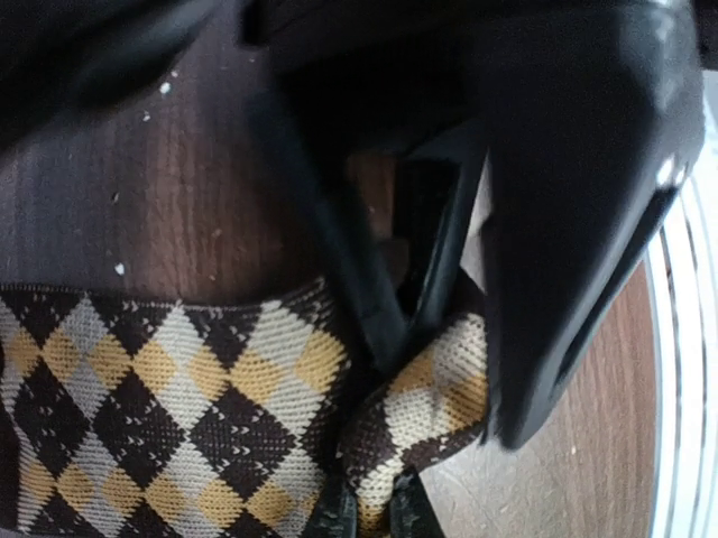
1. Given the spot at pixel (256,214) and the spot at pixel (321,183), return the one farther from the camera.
the spot at pixel (256,214)
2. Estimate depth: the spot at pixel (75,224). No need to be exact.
~92 millimetres
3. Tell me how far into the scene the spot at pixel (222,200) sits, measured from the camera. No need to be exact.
~103 millimetres
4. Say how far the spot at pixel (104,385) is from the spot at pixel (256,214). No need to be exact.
~68 millimetres
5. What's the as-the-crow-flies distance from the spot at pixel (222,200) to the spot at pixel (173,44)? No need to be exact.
~66 millimetres
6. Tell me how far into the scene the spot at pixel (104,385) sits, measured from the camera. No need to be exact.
~88 millimetres
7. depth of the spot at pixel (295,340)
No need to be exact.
~96 millimetres
